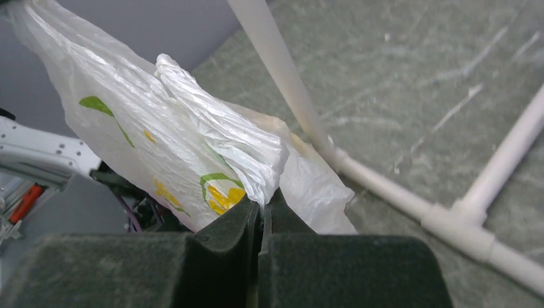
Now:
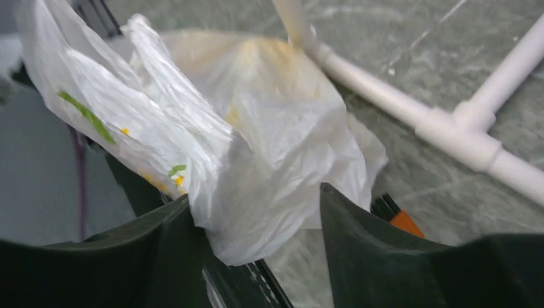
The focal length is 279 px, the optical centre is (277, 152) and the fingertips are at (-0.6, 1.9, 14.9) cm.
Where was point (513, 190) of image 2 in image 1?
[514, 280]
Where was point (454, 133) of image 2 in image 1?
[454, 226]
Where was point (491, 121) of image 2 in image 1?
[483, 217]
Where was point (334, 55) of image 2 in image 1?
[348, 157]
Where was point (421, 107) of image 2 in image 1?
[424, 202]
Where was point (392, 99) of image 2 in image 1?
[399, 194]
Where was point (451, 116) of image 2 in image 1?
[450, 211]
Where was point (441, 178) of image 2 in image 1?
[449, 265]
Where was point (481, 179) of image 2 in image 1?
[484, 268]
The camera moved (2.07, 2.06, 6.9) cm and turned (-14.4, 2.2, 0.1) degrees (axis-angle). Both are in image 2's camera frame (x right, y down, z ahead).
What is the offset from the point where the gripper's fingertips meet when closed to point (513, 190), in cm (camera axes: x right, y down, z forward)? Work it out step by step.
Match in image 1: (514, 280)
Lens distortion: small
Without the rotation = (514, 280) rotated by (14.4, -2.2, -0.1) degrees = (480, 200)
Disparity in x = 480 - 513 = -33 px
Pixels from centre = 480 - 277 = 203 px
Depth = (focal length × move right - pixels from centre × move ahead) / disparity = (279 × 2.07 - 203 × 6.9) / (-33) = (577.53 - 1400.7) / (-33) = -823.17 / (-33) = 24.9 cm
Right of the camera ≈ 21.4 cm
Down from the camera ≈ 3.5 cm
From the fingertips = (right, down, depth) - fingertips = (21.4, 3.5, 24.9) - (-0.6, 1.9, 14.9) = (22.0, 1.6, 10.0) cm
Between the fingers? no
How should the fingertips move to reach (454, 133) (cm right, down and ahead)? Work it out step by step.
Match in image 1: (454, 226)
Lens distortion: small
Without the rotation = (454, 226) rotated by (14.4, -2.2, -0.1) degrees = (434, 153)
Disparity in x = 434 - 454 = -20 px
Pixels from centre = 434 - 277 = 157 px
Depth = (focal length × move right - pixels from centre × move ahead) / disparity = (279 × 2.07 - 157 × 6.9) / (-20) = (577.53 - 1083.3) / (-20) = -505.77 / (-20) = 25.3 cm
Right of the camera ≈ 16.2 cm
Down from the camera ≈ -1.7 cm
From the fingertips = (right, down, depth) - fingertips = (16.2, -1.7, 25.3) - (-0.6, 1.9, 14.9) = (16.8, -3.6, 10.4) cm
Between the fingers? no
